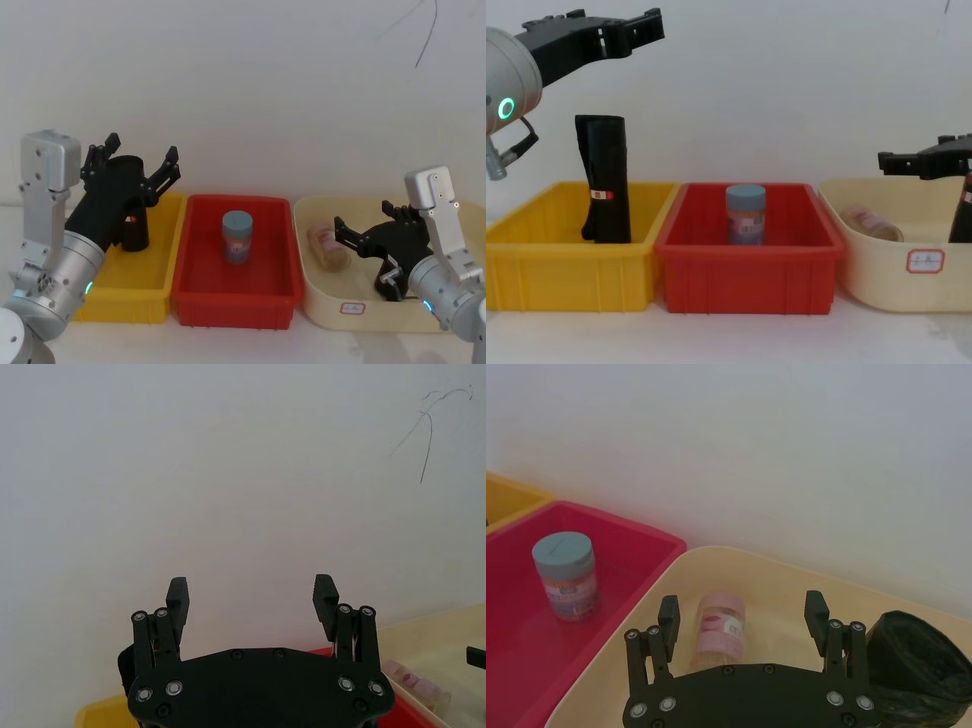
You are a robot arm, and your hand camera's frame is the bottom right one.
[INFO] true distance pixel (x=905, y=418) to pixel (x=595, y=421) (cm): 30.8
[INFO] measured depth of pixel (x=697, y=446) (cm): 30.6
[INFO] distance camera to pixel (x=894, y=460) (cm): 24.5
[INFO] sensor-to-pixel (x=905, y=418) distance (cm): 22.5
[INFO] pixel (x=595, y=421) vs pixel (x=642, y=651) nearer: pixel (x=642, y=651)
